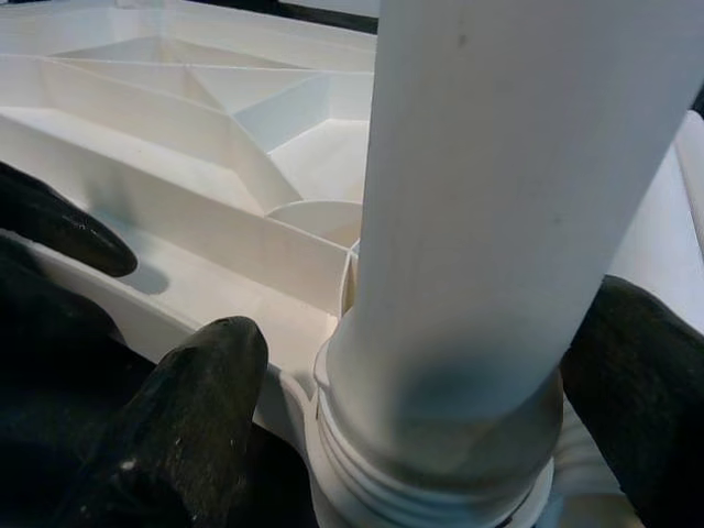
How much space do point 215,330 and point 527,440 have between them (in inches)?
2.32

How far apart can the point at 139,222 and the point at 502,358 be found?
0.592 ft

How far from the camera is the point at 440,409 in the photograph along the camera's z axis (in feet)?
0.229

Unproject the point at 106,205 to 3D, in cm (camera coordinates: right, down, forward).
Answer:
(-11.3, -2.5, 20.4)

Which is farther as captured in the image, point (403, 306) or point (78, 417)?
point (78, 417)

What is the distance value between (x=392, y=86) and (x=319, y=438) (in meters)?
0.071

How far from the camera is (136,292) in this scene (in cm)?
13.5

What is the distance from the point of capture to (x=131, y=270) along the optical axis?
0.526 ft

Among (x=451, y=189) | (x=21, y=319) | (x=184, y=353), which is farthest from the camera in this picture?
(x=21, y=319)

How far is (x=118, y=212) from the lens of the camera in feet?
0.663

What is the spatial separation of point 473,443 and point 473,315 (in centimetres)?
2.5

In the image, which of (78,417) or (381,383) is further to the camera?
(78,417)

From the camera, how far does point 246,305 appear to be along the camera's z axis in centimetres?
16.9

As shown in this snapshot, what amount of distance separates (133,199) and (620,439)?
193 millimetres

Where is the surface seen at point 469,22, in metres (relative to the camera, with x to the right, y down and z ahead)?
(0.012, -0.025, 0.047)

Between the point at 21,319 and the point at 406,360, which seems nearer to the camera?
the point at 406,360

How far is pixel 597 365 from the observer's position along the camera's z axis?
0.073 meters

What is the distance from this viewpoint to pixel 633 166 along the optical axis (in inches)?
2.13

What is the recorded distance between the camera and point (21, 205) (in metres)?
0.146

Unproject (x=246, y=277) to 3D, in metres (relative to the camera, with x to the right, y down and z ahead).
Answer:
(-0.043, 0.008, 0.180)

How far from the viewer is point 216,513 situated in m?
0.063

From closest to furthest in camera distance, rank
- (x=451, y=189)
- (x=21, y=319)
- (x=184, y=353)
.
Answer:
(x=451, y=189)
(x=184, y=353)
(x=21, y=319)

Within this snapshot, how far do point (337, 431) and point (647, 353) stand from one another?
54 millimetres
